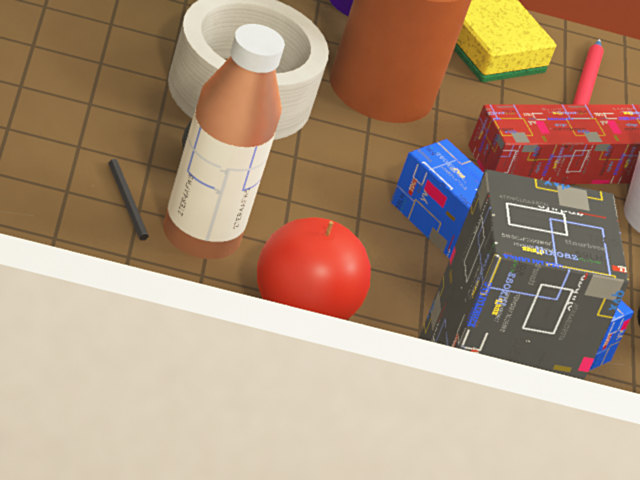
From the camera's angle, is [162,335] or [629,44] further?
[629,44]

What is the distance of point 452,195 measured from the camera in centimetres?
155.3

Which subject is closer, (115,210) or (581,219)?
(581,219)

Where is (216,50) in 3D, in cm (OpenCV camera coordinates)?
(-7.1, -13.1, 166.6)

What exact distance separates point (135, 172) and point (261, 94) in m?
0.151

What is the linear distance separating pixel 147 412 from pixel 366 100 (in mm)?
563

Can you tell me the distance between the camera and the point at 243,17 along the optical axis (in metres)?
1.653

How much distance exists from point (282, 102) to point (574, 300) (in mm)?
376

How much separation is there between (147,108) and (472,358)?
543 millimetres

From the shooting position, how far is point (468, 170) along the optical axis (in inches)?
61.96

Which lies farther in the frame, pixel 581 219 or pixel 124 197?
pixel 124 197

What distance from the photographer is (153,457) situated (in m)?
1.155

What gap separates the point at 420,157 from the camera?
1.571 meters

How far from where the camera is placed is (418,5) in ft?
5.261

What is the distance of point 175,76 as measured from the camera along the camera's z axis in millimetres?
1620

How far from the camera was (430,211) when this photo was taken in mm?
1573

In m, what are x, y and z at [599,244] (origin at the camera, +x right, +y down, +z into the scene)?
(0.149, 0.002, 1.290)
